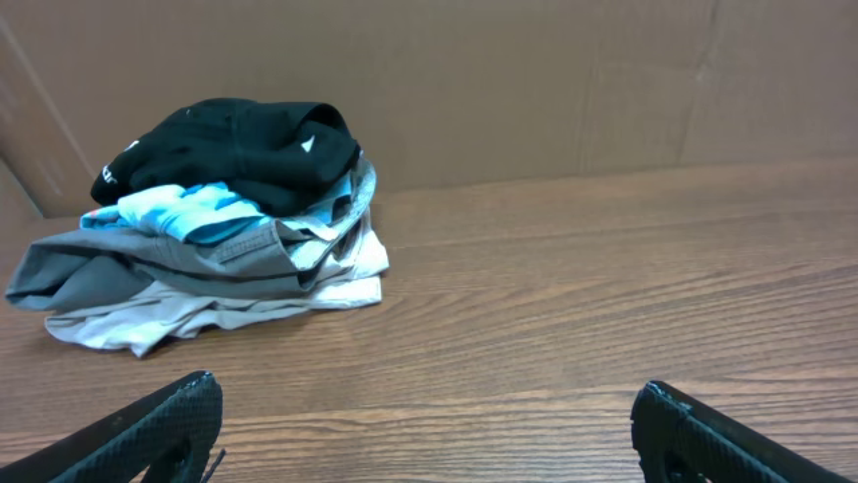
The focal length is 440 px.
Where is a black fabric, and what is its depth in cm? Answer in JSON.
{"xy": [228, 140], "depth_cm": 40.8}
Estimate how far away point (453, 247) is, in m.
0.477
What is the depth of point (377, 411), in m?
0.297
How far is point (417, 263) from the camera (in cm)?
45.2
